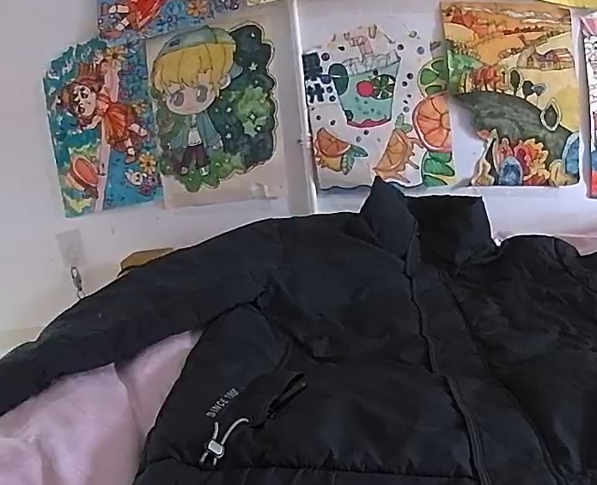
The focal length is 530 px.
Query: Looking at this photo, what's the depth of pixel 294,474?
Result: about 28.1 centimeters
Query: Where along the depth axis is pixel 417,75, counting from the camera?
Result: about 91.6 centimeters
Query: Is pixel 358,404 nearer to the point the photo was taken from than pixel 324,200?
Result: yes
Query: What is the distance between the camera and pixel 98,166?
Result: about 101.5 centimeters
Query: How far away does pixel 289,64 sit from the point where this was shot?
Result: about 93.3 centimeters
